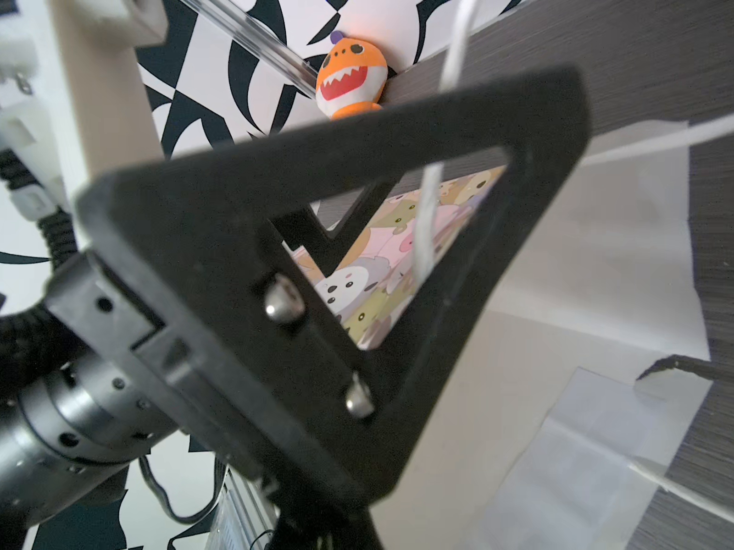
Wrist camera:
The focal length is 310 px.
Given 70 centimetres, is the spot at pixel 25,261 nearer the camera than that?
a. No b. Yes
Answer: b.
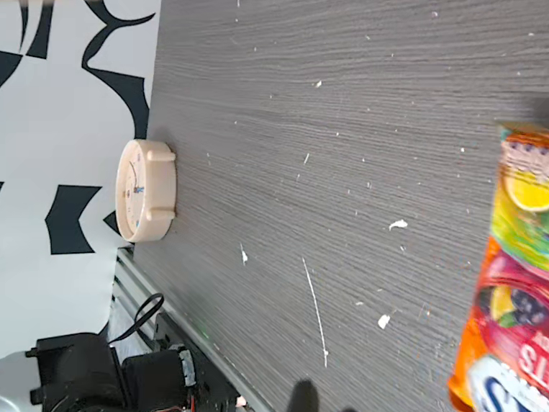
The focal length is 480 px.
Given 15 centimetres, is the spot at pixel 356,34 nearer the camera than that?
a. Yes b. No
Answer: b.
